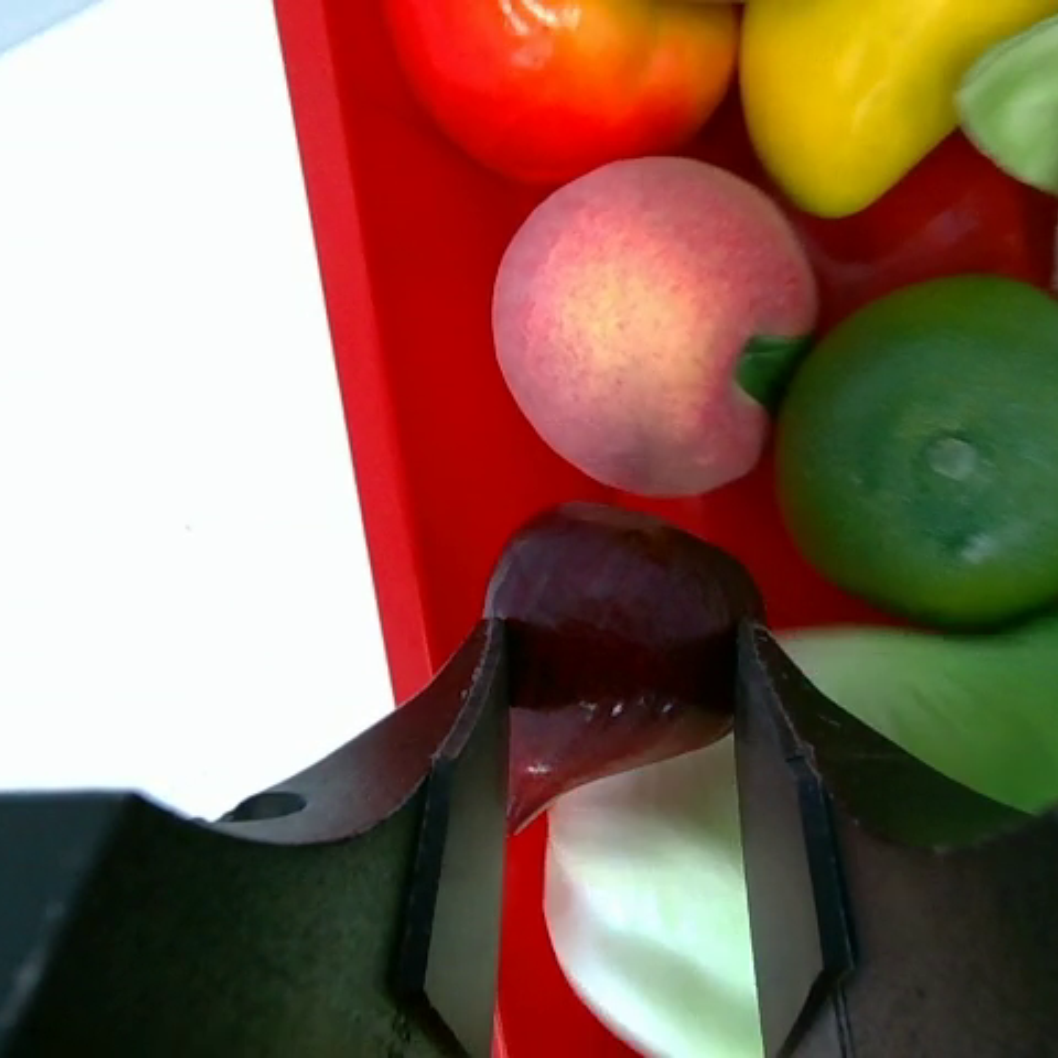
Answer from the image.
In the picture, would the peach at (655, 298) be moved right or left to get to the green fruit at (964, 446)?
right
Does the peach at (655, 298) measure less than 0.029m in width? Write 1 for yes and 0 for no.
0
